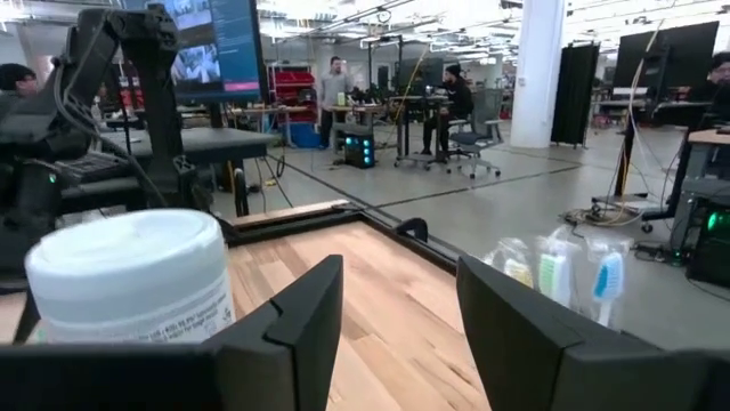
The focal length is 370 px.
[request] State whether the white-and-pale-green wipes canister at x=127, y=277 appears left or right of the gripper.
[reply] Left
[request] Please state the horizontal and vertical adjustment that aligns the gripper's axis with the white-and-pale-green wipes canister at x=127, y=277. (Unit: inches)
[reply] Left: 5.4 inches, then down: 1.9 inches
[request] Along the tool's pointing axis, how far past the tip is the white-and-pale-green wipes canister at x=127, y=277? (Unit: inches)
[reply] 2.9 inches
